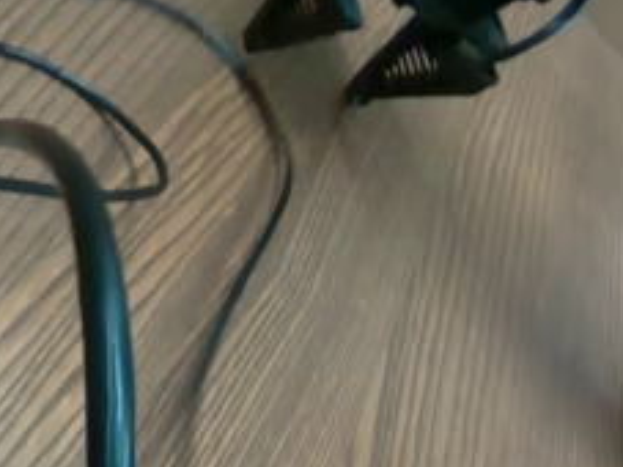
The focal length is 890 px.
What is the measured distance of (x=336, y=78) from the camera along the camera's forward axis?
23.19 inches

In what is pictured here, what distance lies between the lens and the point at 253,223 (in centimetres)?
45.9

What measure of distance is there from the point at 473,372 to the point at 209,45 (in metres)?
0.236

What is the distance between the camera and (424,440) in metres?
0.464

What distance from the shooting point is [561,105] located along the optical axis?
823 millimetres

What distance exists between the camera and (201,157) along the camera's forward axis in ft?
1.498

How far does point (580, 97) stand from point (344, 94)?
0.354 metres

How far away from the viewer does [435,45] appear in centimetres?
50.6

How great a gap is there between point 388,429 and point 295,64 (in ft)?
0.772

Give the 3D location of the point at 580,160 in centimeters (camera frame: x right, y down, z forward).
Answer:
(21.2, -6.0, 78.7)

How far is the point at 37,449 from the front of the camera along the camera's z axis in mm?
310

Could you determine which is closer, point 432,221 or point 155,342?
point 155,342

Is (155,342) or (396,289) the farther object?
(396,289)

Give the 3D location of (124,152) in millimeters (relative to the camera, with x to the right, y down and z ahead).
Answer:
(-89, -39, 420)

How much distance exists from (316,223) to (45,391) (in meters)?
0.209

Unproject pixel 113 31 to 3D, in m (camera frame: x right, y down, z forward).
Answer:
(-0.104, -0.107, 0.460)

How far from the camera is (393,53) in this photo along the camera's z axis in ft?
1.856

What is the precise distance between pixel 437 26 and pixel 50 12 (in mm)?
202

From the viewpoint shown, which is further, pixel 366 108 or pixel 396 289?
pixel 366 108

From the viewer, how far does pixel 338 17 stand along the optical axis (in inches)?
18.34

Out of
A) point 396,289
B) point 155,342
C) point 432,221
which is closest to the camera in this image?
point 155,342

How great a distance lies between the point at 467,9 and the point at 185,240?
193 millimetres

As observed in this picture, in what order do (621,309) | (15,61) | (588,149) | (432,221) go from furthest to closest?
(588,149) > (621,309) > (432,221) > (15,61)
